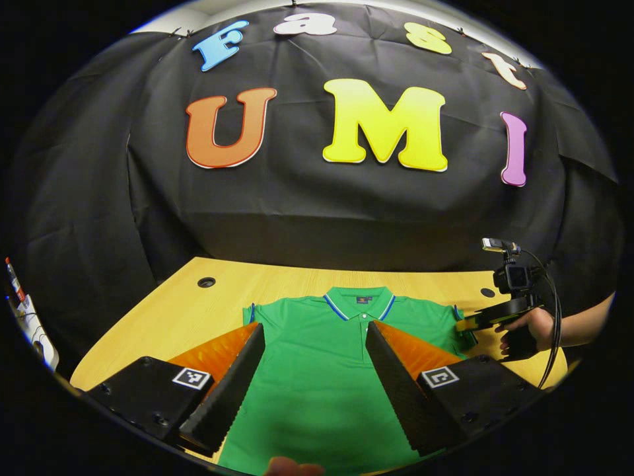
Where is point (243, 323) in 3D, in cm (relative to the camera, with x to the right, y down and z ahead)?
(-14.9, 19.5, 37.5)

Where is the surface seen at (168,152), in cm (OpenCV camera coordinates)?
(-48.8, -32.2, 51.4)

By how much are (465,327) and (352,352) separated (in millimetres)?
219

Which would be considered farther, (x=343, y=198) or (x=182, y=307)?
(x=343, y=198)

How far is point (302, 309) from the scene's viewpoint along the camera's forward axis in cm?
42.3

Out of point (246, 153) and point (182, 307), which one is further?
point (246, 153)

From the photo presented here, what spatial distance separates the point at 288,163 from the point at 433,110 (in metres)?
0.449

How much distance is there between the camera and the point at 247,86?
46.0 cm

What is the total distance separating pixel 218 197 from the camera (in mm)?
569

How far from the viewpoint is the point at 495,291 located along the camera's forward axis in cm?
44.2

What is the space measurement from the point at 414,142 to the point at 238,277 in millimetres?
630

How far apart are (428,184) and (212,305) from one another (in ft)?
2.100

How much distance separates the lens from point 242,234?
604 mm

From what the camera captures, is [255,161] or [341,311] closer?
[341,311]

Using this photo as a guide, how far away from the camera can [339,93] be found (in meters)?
0.444

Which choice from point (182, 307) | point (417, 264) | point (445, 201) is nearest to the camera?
point (182, 307)

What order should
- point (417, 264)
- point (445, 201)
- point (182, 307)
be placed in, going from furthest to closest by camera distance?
1. point (417, 264)
2. point (445, 201)
3. point (182, 307)

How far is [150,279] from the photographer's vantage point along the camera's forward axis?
59.7 cm

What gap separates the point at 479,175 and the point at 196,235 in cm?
90.3

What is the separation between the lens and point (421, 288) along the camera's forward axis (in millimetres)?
503

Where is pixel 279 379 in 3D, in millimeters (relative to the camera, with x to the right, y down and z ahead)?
(-59, 244, 249)

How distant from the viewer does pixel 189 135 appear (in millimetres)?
511

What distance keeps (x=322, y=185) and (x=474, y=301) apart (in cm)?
53.8
